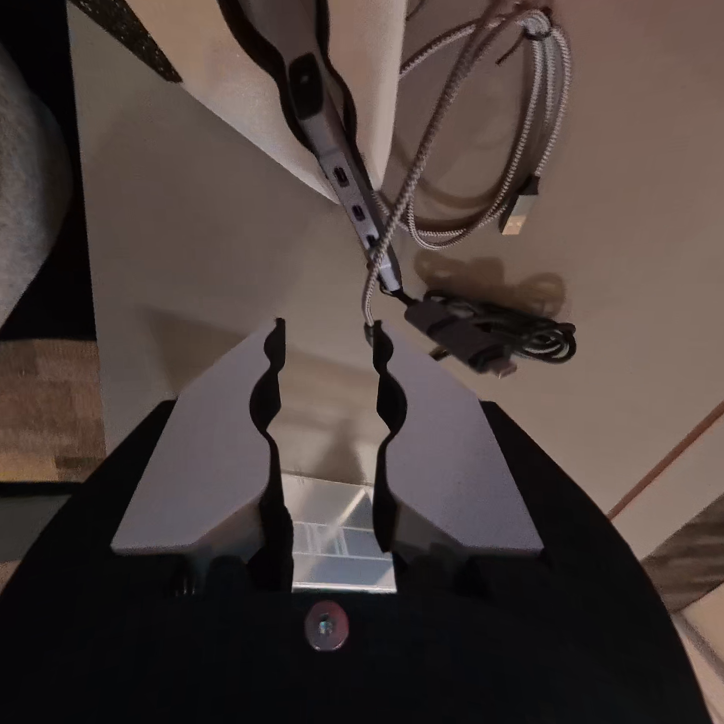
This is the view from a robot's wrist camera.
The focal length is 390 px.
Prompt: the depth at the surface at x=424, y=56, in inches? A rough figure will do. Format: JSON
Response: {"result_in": 7}

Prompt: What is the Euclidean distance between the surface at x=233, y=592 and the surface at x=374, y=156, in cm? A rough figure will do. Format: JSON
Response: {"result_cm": 13}

